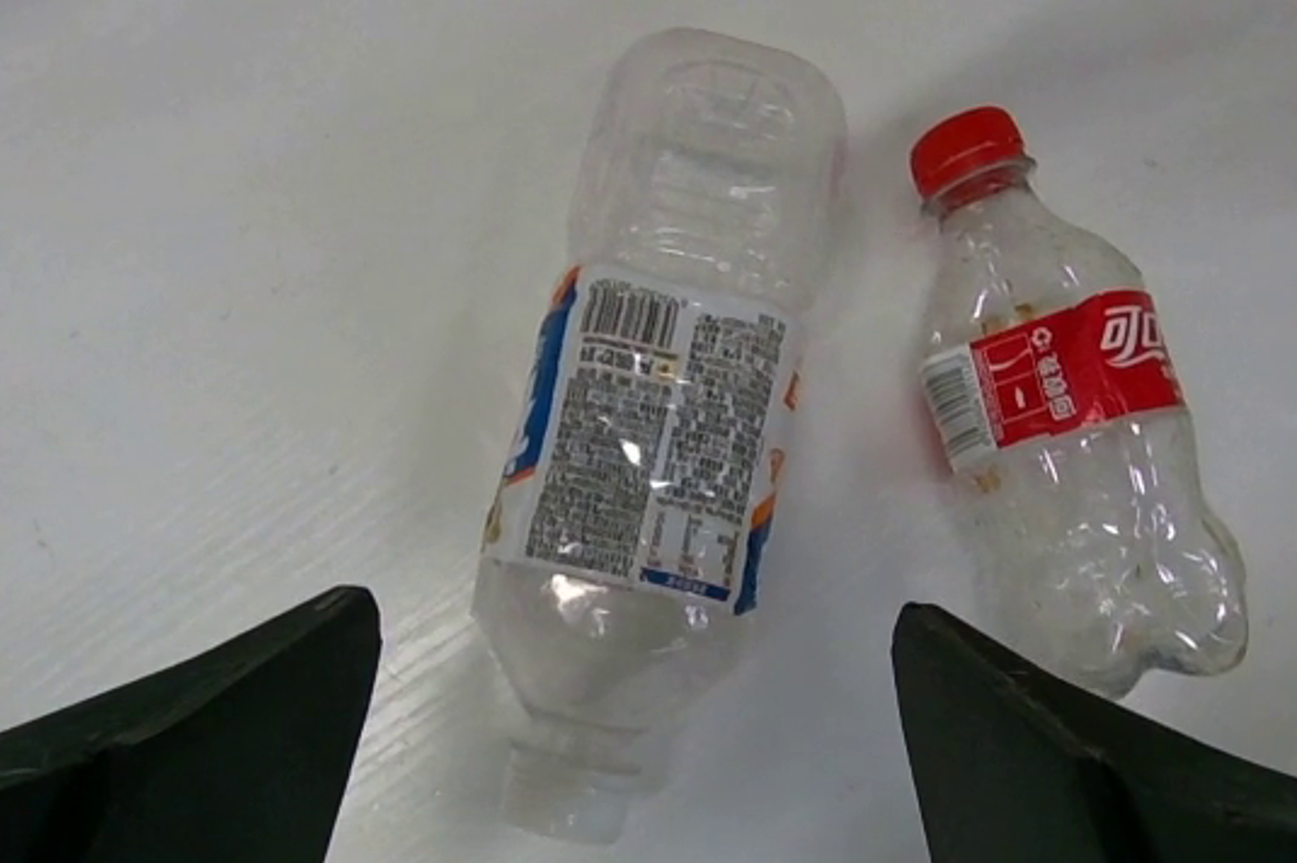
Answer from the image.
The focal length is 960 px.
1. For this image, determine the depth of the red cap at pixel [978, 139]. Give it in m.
Close to 0.26 m.
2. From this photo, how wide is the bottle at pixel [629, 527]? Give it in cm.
roughly 6 cm
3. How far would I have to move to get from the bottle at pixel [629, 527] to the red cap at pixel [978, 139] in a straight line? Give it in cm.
About 15 cm apart.
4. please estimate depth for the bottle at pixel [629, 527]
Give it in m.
Roughly 0.21 m from the viewpoint.
